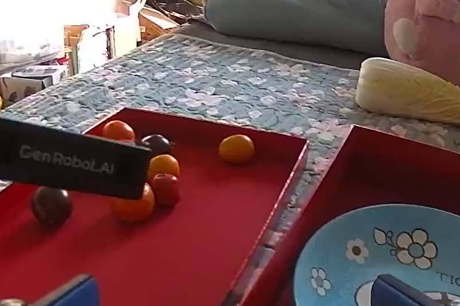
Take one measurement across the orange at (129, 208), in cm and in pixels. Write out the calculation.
True size ≈ 4.0 cm
Edge pixels: (115, 215), (154, 197)
Size in the image = √((154 − 115)² + (215 − 197)²) = 43 px
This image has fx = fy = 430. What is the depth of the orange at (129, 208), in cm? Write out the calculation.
Distance from the camera = focal length × true size / size in the image = 430 × 4.0 / 43 = 40.0 cm
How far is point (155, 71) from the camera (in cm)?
74.0
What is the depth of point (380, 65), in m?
0.599
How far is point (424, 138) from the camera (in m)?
0.545
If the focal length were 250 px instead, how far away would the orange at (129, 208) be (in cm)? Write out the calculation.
Distance from the camera = focal length × true size / size in the image = 250 × 4.0 / 43 = 23.3 cm
